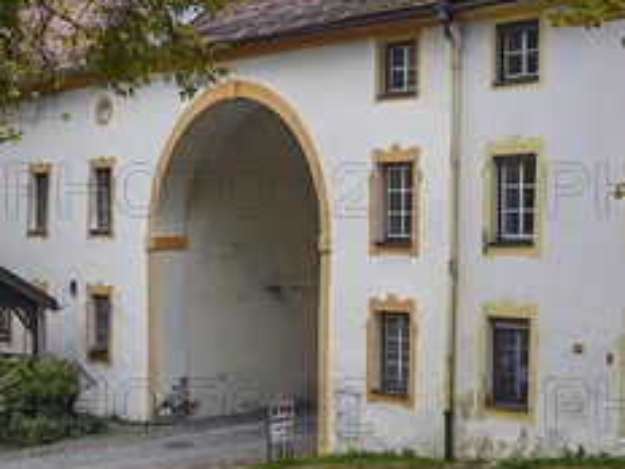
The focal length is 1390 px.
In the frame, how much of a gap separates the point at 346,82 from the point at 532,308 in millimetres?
5923

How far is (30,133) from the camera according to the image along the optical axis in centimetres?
3557

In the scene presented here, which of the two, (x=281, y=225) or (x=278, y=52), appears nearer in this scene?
(x=278, y=52)

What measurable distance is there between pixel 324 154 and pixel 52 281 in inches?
413

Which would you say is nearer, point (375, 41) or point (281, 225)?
point (375, 41)

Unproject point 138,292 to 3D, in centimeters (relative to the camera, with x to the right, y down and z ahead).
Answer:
(-399, 133, 3182)

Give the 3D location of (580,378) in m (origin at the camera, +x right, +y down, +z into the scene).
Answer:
(4.34, 2.34, 22.63)

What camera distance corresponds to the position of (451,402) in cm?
2439

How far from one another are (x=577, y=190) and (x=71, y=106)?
15256mm

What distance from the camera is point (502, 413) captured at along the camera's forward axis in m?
23.7

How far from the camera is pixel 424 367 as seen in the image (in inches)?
977

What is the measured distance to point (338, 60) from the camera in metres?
26.4

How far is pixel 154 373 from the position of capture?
3155cm

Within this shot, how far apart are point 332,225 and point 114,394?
339 inches

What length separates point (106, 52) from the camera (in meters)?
15.3

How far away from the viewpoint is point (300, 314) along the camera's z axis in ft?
113

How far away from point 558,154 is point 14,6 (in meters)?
10.6

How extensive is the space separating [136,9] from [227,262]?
57.9ft

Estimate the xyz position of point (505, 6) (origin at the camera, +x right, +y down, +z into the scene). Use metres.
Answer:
(3.15, -3.73, 23.02)

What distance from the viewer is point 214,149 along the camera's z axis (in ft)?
103
